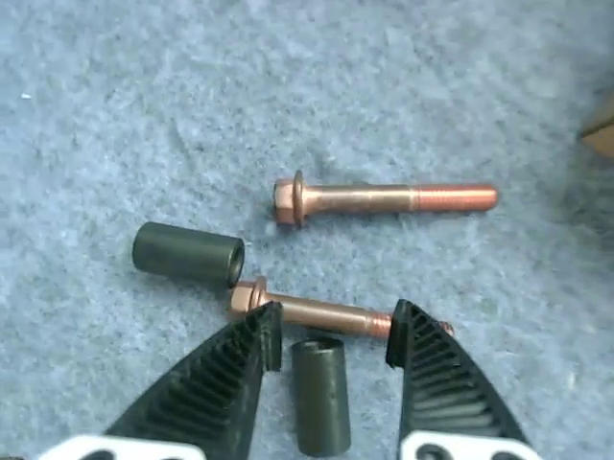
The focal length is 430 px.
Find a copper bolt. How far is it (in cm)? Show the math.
Pixel: (297, 200)
Endpoints: (275, 200), (456, 185)
Size in pixels = √((456 - 275)² + (200 - 185)²) = 182 px
Physical size ≈ 6.1 cm
Depth = focal length · physical size / size in pixels = 430 · 6.1 / 182 = 14.4 cm
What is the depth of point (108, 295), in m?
0.162
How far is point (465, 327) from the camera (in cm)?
14.9
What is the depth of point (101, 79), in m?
0.166
